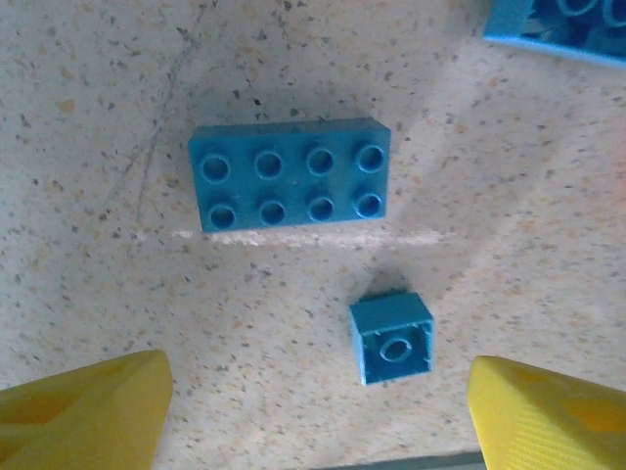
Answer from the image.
1. The spot at (383, 224) from the long blue lego at (290, 175), distance?
(a) 54 mm
(b) 193 mm
(c) 82 mm
(d) 126 mm
(a) 54 mm
2. Depth of the small overturned blue lego at (391, 339) from the viewer?
(a) 83 mm
(b) 305 mm
(c) 586 mm
(d) 159 mm
(d) 159 mm
3. I need to know which of the spot at (388, 437) and the spot at (329, 107) is farther from the camera.
(a) the spot at (329, 107)
(b) the spot at (388, 437)
(b) the spot at (388, 437)
4. Would you say the spot at (173, 96) or the spot at (244, 306) is farther from the camera?
(a) the spot at (244, 306)
(b) the spot at (173, 96)
(a) the spot at (244, 306)
5. If you measured from the camera, would the spot at (402, 298) or the long blue lego at (290, 175) be closer?
(a) the long blue lego at (290, 175)
(b) the spot at (402, 298)
(a) the long blue lego at (290, 175)
